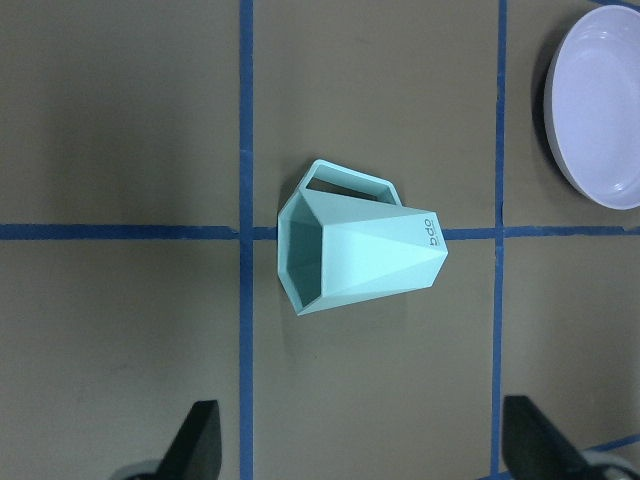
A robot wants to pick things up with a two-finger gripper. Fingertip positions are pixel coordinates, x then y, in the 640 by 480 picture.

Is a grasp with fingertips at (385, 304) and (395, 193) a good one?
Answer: Yes

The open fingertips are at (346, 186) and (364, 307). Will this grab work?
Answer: Yes

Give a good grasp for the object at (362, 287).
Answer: [[362, 309], [376, 186]]

